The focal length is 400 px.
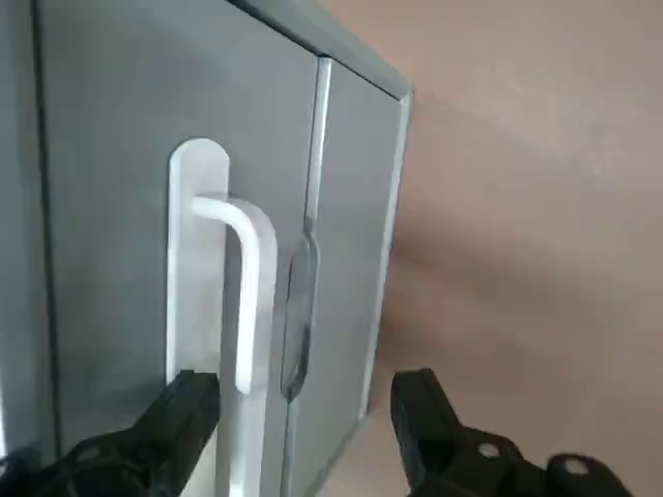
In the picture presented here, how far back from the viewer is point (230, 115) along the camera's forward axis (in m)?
0.160

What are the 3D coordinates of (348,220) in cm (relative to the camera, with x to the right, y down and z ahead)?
(1.0, -2.3, 28.7)

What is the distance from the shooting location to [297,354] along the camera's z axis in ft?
0.839

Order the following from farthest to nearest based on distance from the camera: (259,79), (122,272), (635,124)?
(635,124), (259,79), (122,272)

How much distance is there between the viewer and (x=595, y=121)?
305mm

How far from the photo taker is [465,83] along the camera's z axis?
33.8 centimetres

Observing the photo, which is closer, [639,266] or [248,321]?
[248,321]

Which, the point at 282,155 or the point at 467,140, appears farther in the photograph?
the point at 467,140

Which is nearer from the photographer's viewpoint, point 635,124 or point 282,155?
point 282,155

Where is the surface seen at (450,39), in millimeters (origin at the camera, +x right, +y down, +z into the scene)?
(98, -181, 337)

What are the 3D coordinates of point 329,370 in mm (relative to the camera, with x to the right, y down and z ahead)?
(-4, 91, 311)

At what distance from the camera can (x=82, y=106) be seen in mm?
107

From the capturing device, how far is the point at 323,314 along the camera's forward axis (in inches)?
10.91

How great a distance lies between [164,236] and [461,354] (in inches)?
12.31

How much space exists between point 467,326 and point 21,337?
0.339 metres

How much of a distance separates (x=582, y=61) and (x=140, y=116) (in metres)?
0.324

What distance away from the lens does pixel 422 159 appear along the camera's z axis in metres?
0.363

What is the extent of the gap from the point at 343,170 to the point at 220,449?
17.6 centimetres

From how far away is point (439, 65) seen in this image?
0.344m

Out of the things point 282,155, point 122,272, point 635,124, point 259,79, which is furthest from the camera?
point 635,124

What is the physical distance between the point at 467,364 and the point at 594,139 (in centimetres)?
21.9

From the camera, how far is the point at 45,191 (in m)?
0.103

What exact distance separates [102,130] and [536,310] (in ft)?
1.124
